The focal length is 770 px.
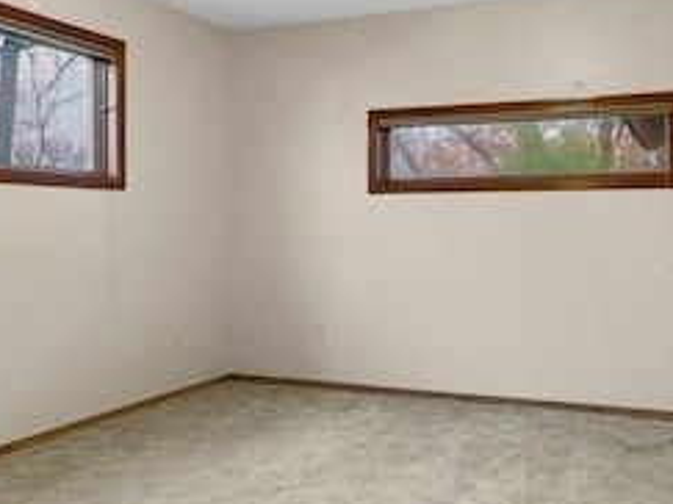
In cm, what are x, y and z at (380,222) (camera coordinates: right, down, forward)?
(31, -20, 514)

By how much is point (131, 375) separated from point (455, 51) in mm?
2885

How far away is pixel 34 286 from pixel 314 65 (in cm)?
241

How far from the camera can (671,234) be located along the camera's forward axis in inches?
171

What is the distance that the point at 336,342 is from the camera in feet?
17.4

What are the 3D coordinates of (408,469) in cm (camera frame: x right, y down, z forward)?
(34, 100, 353)

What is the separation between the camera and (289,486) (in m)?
3.33

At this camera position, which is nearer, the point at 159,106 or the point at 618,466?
the point at 618,466

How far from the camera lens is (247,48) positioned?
5.56 meters

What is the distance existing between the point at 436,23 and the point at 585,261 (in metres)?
1.81

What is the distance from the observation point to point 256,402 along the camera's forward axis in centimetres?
490

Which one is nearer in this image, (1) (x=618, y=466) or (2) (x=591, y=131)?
(1) (x=618, y=466)

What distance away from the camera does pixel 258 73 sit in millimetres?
5521

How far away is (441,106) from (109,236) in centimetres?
222

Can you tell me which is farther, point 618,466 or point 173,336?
point 173,336

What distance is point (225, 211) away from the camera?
221 inches

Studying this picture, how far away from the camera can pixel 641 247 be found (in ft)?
14.4

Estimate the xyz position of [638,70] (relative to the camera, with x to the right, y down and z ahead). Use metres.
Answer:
(1.77, -1.06, 4.40)

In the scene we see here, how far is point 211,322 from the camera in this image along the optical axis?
5.48m

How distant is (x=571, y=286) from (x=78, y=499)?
2953mm

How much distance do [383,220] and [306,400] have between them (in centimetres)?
129
